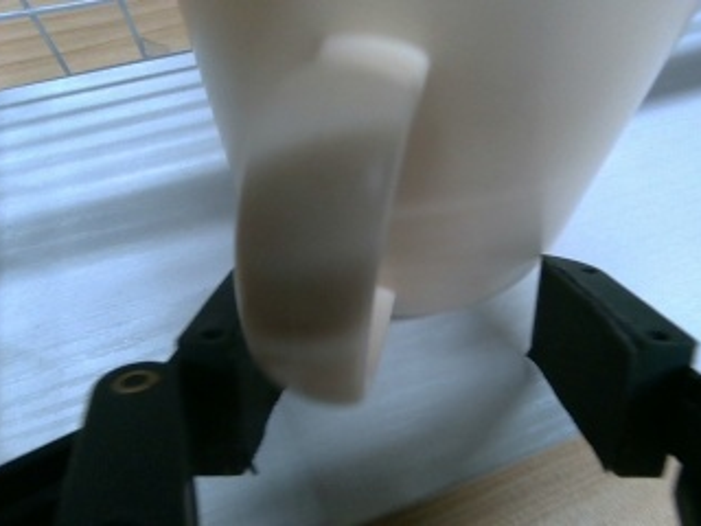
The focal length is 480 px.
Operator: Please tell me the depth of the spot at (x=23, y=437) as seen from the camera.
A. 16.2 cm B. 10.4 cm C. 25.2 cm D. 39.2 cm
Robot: B
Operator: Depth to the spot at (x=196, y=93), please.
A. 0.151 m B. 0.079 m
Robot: A
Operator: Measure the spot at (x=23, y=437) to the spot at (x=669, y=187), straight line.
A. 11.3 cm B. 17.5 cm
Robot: B
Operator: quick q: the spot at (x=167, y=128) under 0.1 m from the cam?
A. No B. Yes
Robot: A
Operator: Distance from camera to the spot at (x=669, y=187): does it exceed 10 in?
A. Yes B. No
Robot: B
